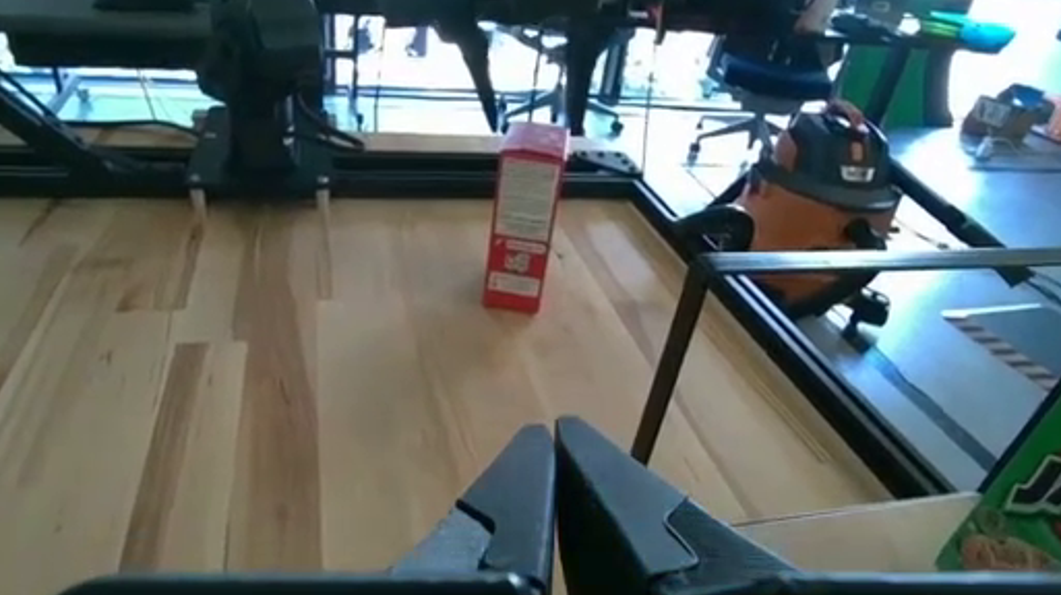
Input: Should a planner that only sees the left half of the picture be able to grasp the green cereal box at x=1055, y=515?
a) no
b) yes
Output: a
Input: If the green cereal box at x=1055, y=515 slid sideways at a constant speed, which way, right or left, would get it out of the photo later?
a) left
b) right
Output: a
